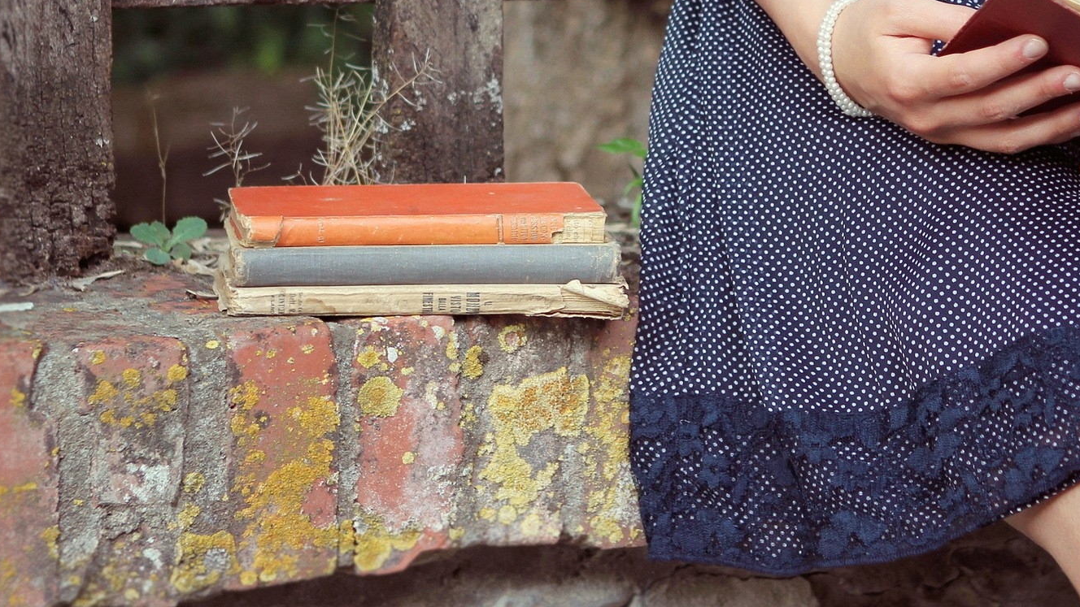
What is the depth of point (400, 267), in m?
2.06
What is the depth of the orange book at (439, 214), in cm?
205.3
